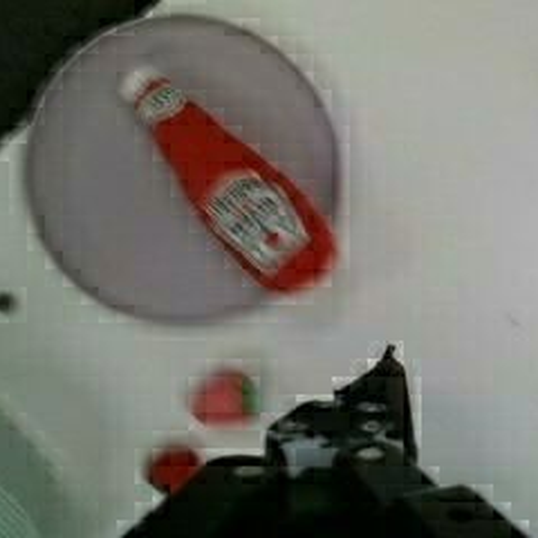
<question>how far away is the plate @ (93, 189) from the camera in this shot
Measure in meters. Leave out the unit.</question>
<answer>0.534</answer>
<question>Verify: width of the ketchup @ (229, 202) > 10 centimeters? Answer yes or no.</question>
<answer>no</answer>
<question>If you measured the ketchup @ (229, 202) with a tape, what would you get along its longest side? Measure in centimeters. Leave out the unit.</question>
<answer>21.3</answer>
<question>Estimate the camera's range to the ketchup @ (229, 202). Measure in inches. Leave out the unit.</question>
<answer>20.4</answer>
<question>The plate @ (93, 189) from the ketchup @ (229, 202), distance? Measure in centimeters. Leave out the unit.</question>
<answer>10.9</answer>
